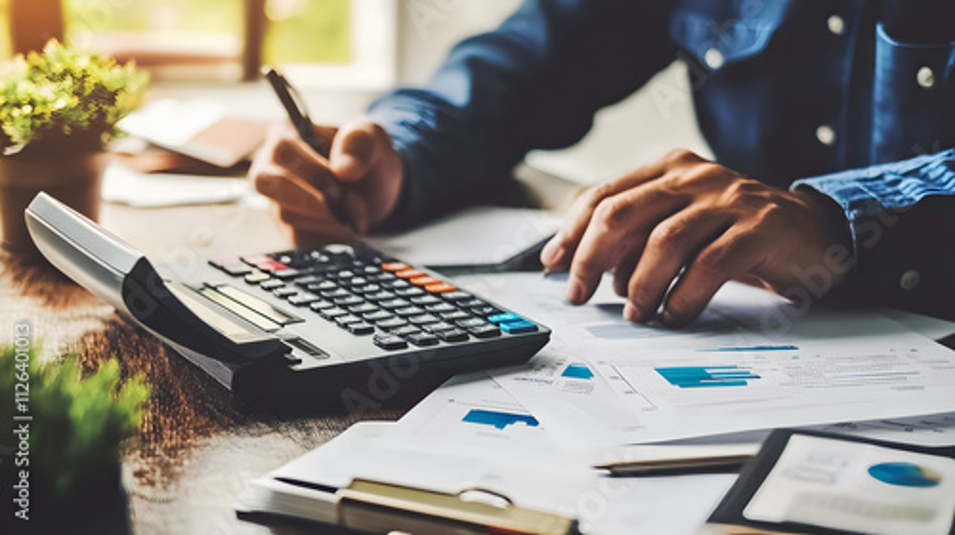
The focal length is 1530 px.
The black pen at pixel 304,130 or the calculator: which one is nearer the camera? Answer: calculator
Do you know how wide the black pen at pixel 304,130 is? In mm, please. Just the number. Answer: 8
What is the Euclidean distance between the black pen at pixel 304,130 and the calculator at pixel 295,316? In mm, please. Just the number. Answer: 254
